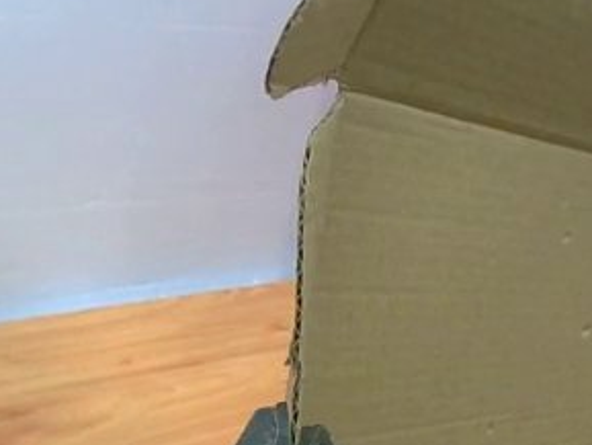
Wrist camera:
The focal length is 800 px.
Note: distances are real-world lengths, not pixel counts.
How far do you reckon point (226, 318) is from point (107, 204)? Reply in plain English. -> About 143 millimetres apart.
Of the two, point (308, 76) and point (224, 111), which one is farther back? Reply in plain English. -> Point (224, 111) is the farther one.
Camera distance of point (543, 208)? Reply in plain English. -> Around 247 millimetres.
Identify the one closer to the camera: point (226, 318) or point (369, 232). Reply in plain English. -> point (369, 232)
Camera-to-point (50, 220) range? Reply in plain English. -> Roughly 676 millimetres.
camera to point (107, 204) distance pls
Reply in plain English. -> It's about 701 millimetres away.
